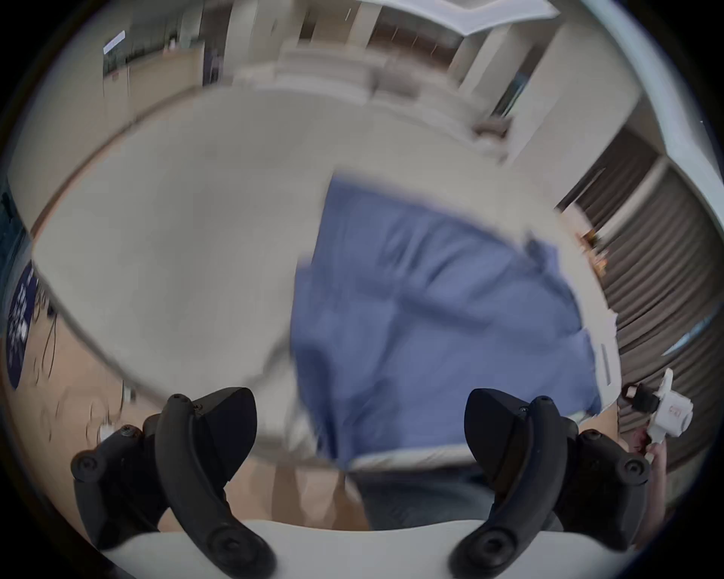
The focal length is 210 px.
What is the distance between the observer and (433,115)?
155.4cm

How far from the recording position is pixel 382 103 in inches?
53.26

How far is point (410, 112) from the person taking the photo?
1.376 m

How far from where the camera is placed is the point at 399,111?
4.528 ft

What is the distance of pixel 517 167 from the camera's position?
1.405 m

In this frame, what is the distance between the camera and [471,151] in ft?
2.353

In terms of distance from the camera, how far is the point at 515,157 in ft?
4.403

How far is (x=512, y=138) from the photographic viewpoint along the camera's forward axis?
1.346 meters
